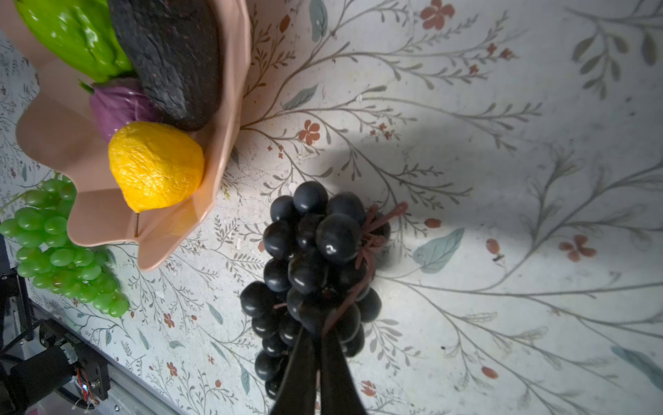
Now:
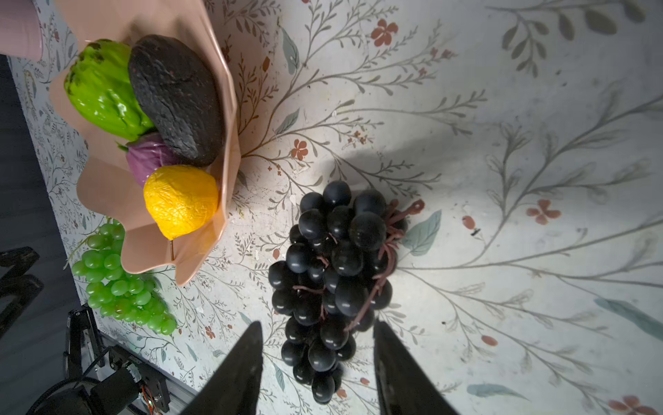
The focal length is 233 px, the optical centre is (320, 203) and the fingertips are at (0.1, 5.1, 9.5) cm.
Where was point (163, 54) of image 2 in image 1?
out of view
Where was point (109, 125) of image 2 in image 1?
[70, 56]
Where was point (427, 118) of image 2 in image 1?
[469, 123]
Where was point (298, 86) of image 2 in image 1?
[320, 57]
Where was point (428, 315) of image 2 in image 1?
[427, 338]
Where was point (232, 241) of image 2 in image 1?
[211, 224]
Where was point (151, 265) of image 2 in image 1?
[107, 239]
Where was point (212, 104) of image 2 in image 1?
[213, 57]
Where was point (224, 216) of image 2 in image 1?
[212, 195]
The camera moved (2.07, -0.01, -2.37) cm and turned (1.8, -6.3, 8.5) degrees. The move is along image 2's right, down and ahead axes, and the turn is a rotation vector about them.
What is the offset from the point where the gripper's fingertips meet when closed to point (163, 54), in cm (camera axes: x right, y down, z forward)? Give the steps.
Match in image 1: out of view, so can't triangulate
Estimated depth ≈ 16.2 cm
Right of the camera ≈ -11.0 cm
Down from the camera ≈ -9.7 cm
Offset = (right, down, depth) - fingertips = (-11.0, -9.7, 16.2) - (0.1, 5.1, 9.5) = (-11.1, -14.8, 6.7) cm
Between the fingers? no
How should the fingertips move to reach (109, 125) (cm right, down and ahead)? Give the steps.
Match in image 1: (70, 56)
Lens distortion: small, but non-square pixels can throw off triangulation
Estimated depth ≈ 19.8 cm
Right of the camera ≈ -18.0 cm
Down from the camera ≈ -6.2 cm
Offset = (right, down, depth) - fingertips = (-18.0, -6.2, 19.8) - (0.1, 5.1, 9.5) = (-18.1, -11.3, 10.3) cm
Between the fingers? no
